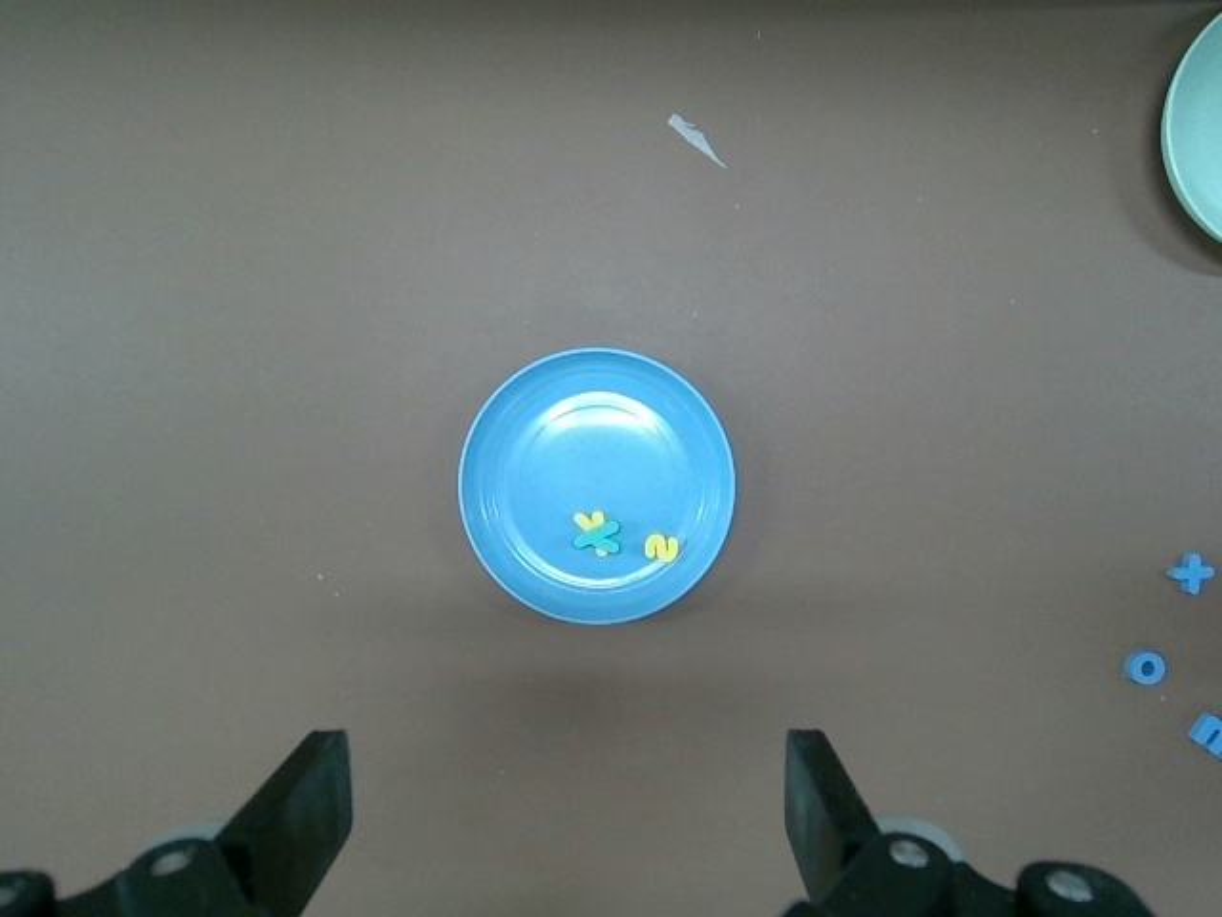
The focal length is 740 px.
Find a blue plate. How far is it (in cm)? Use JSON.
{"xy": [516, 461], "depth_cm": 54.2}
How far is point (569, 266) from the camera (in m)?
0.545
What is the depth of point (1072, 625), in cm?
55.5
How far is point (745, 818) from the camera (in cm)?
56.1
